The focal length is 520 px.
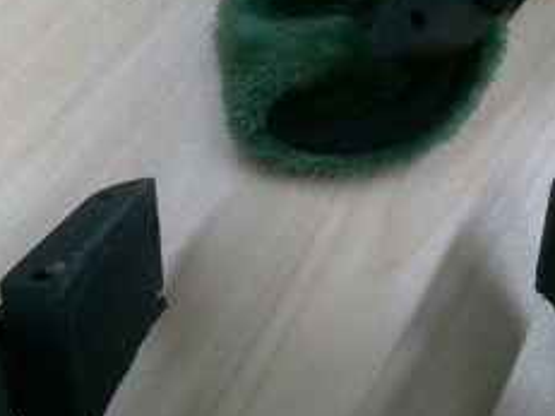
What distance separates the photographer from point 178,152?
0.121 meters

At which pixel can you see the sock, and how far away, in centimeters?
(277,70), 10.9 centimeters

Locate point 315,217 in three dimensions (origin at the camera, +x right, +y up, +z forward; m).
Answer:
(0.009, -0.002, 0.116)

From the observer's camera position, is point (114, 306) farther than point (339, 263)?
No

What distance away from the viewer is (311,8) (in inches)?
4.76

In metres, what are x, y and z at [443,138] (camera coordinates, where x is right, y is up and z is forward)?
(0.036, 0.015, 0.111)

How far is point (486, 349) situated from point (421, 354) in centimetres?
1.4

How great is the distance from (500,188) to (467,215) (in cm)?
1.1

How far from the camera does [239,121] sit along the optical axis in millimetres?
113

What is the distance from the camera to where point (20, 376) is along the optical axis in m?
0.064

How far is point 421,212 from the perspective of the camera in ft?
0.381

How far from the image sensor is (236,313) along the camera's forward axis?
4.37 inches

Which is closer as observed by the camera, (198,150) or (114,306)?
(114,306)

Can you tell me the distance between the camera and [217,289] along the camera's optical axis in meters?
0.112

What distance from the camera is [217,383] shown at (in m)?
0.107

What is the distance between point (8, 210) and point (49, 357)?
66mm

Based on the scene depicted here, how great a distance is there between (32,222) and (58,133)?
21 mm

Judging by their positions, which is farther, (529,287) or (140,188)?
(529,287)
